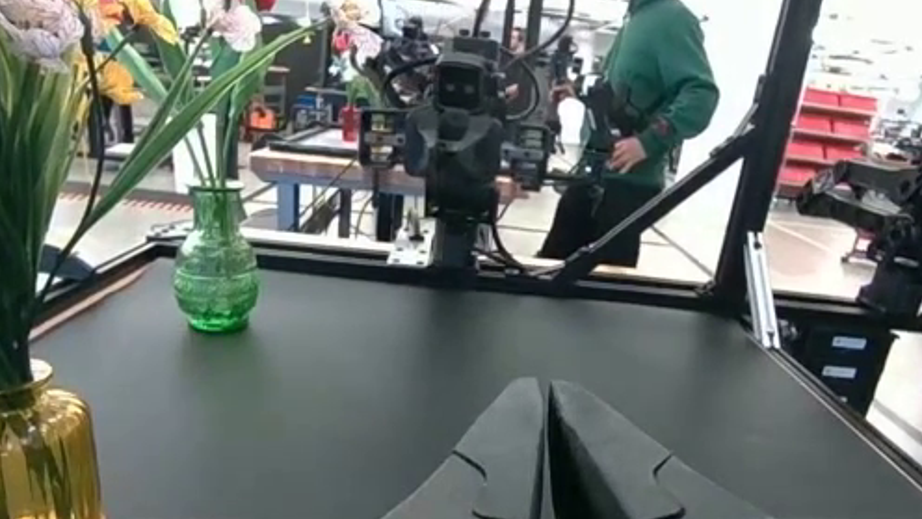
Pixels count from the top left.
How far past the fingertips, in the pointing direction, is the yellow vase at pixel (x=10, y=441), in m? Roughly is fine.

0.13 m.

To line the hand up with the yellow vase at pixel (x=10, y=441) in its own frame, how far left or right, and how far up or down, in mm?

224 mm to the left / 91 mm down.

